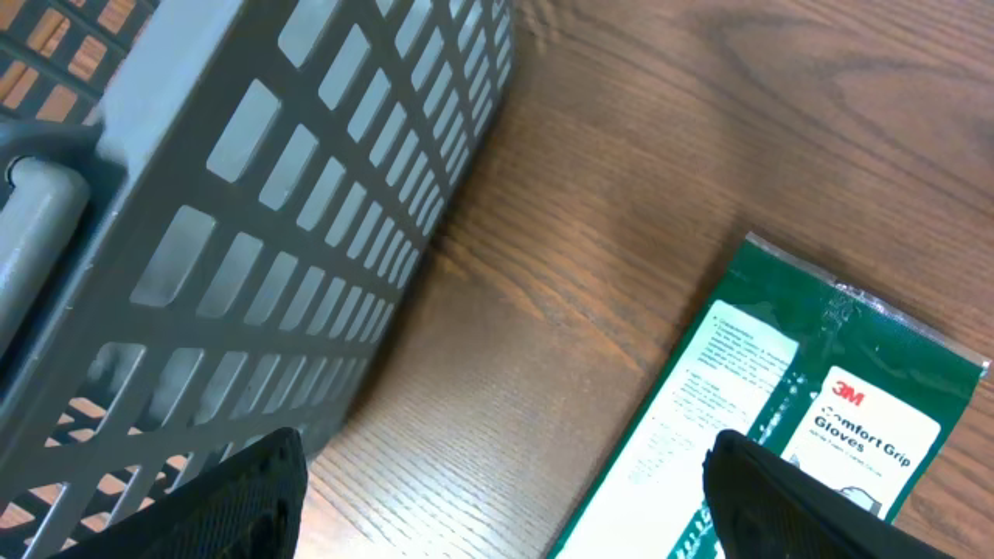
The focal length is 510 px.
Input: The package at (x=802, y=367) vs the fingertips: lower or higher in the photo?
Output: The package at (x=802, y=367) is higher in the photo.
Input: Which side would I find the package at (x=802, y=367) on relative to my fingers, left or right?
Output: Hmm, right.
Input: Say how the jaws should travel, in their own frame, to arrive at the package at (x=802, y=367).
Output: It's 6.6 inches to the right, 3.7 inches down and 6.3 inches forward in the gripper's frame.
